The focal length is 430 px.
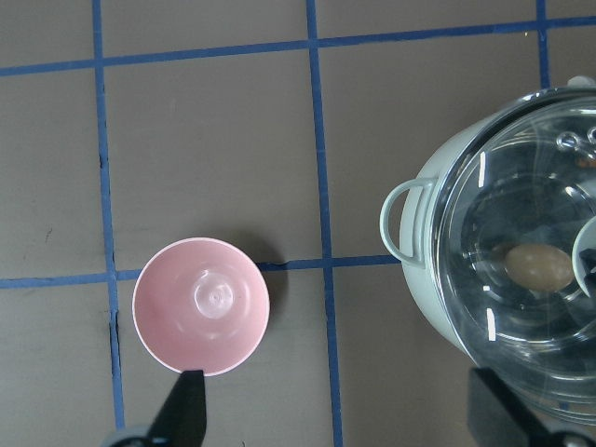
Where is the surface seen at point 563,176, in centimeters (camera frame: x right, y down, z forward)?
(24.2, -4.3, 39.7)

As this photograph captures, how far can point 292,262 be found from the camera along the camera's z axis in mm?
468

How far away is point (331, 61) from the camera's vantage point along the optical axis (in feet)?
1.53

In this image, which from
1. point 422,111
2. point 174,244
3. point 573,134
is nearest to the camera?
point 573,134

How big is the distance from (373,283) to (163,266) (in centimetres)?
22.0

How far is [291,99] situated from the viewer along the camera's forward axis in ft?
1.54

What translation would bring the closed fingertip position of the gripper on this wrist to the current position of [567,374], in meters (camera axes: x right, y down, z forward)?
(0.199, 0.062, 0.180)

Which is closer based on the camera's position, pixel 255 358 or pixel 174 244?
pixel 174 244

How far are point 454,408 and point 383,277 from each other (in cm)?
15.7

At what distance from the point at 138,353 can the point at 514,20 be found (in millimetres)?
544

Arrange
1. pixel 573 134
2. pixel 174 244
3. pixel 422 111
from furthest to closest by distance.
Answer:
pixel 422 111 → pixel 174 244 → pixel 573 134

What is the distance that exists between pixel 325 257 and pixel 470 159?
19.1cm

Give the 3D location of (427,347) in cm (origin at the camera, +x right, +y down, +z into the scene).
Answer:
(13.4, 13.4, 46.0)

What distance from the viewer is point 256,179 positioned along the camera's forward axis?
0.47 meters

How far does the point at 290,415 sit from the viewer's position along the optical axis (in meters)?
0.47

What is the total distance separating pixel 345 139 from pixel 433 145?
3.68 inches

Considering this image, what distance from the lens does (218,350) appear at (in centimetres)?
44.4

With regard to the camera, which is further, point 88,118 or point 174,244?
point 88,118

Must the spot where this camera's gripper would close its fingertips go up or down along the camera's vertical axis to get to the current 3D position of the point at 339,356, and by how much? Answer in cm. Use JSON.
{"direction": "down", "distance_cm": 8.6}

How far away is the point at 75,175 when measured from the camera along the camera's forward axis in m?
0.48

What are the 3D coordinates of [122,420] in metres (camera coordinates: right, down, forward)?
(-0.200, 0.220, 0.479)

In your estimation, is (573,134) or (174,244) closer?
(573,134)

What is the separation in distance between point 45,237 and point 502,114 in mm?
479

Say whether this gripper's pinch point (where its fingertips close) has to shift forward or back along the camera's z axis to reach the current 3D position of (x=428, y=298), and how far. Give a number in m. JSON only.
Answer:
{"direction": "forward", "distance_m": 0.195}

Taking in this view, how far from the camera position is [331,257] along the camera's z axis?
0.47 m

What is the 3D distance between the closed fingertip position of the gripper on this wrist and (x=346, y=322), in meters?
0.31

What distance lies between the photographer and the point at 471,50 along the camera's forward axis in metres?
0.46
